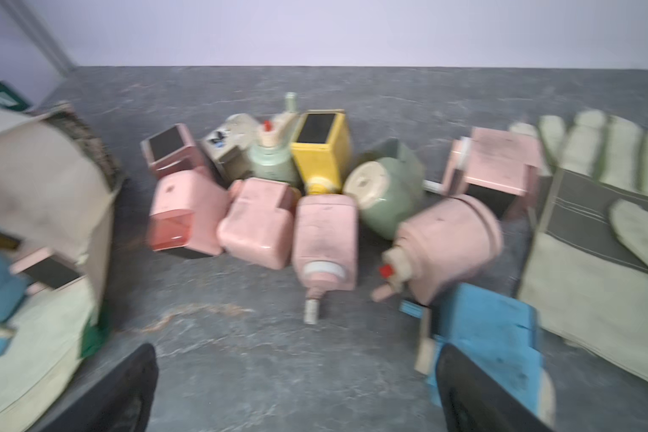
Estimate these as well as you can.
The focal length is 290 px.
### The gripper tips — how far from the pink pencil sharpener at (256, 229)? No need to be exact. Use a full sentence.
From the fingertips, the distance to the pink pencil sharpener at (256, 229) comes to 19cm.

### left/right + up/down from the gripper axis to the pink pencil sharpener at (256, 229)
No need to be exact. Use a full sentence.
To line the gripper up with the pink pencil sharpener at (256, 229) in its own frame, it should move 4cm to the left and 6cm down.

